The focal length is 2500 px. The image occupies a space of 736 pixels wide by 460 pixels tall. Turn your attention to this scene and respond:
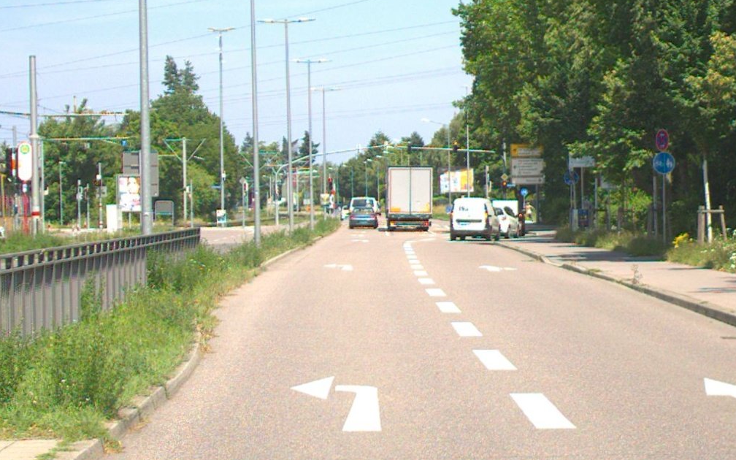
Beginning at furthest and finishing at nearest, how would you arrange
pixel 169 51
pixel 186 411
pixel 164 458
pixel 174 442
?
pixel 169 51
pixel 186 411
pixel 174 442
pixel 164 458

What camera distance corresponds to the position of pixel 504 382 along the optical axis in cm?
2088

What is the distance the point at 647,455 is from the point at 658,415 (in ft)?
9.36

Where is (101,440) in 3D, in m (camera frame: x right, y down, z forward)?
(-1.56, 1.22, 14.64)

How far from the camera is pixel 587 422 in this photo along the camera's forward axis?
671 inches

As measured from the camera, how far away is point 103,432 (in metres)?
14.7

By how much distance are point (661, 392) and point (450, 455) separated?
17.5ft

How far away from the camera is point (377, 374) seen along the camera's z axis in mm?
21794

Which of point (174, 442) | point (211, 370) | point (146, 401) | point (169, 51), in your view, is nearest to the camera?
point (174, 442)

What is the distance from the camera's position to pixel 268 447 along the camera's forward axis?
1532 centimetres

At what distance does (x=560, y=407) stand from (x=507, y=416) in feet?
2.98

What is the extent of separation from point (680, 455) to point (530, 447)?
100 centimetres

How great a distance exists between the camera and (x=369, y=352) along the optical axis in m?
25.0

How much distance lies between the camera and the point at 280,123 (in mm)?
71246

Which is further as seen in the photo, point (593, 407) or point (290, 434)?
point (593, 407)

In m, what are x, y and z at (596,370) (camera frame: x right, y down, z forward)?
(2.05, 1.25, 22.34)

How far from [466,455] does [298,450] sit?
1066 millimetres

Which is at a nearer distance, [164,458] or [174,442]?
[164,458]

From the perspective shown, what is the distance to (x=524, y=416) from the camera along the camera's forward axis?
1746 cm

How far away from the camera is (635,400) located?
18.9 m

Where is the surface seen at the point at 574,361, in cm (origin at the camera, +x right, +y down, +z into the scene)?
(196, 124, 2378)

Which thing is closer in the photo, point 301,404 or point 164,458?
point 164,458

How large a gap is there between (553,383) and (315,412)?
11.1ft
